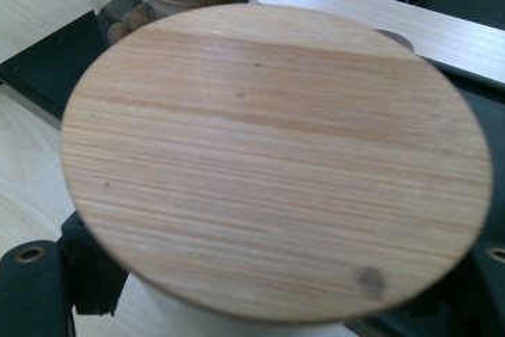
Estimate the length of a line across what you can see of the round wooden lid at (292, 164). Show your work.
Actual size ≈ 6.0 cm
Edge pixels: (60, 147), (491, 180)
Apparent size = √((491 - 60)² + (180 - 147)²) = 432 px
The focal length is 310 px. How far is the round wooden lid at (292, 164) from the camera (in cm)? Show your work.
Distance = focal length · actual size / apparent size = 310 · 6.0 / 432 = 4.3 cm
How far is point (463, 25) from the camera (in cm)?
29.2
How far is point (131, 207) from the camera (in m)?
0.04
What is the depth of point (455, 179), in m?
0.04
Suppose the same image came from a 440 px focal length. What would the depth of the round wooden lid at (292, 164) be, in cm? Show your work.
Distance = focal length · actual size / apparent size = 440 · 6.0 / 432 = 6.1 cm
